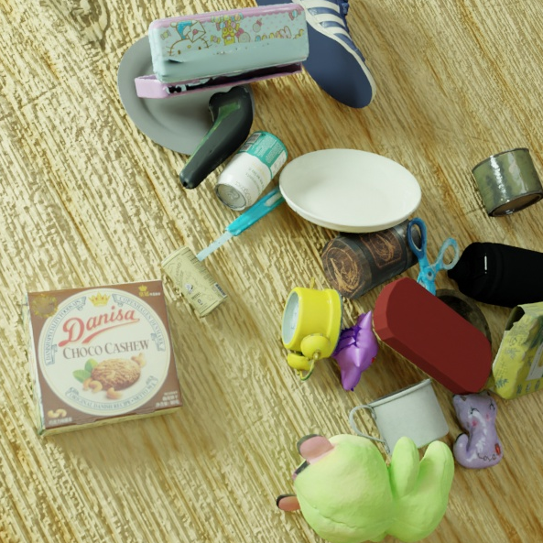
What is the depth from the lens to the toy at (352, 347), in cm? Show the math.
Edge pixels: (369, 312), (347, 390)
Actual size parallel to the image plane ~ 9.8 cm
Size in the image = sqrt((369 - 347)**2 + (390 - 312)**2) = 81 px
Focal length ~ 840 px
Depth = focal length * actual size / size in the image = 840 * 9.8 / 81 = 101.6 cm
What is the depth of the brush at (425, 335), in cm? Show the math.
Edge pixels: (378, 295), (488, 378)
Actual size parallel to the image plane ~ 16.6 cm
Size in the image = sqrt((488 - 378)**2 + (378 - 295)**2) = 138 px
Depth = focal length * actual size / size in the image = 840 * 16.6 / 138 = 101.0 cm
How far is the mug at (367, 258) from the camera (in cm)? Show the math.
Edge pixels: (325, 276), (423, 224)
Actual size parallel to the image plane ~ 14.3 cm
Size in the image = sqrt((423 - 325)**2 + (276 - 224)**2) = 111 px
Depth = focal length * actual size / size in the image = 840 * 14.3 / 111 = 108.2 cm
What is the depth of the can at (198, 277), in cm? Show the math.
Edge pixels: (171, 253), (214, 309)
Actual size parallel to the image plane ~ 8.2 cm
Size in the image = sqrt((214 - 171)**2 + (309 - 253)**2) = 71 px
Depth = focal length * actual size / size in the image = 840 * 8.2 / 71 = 97.0 cm
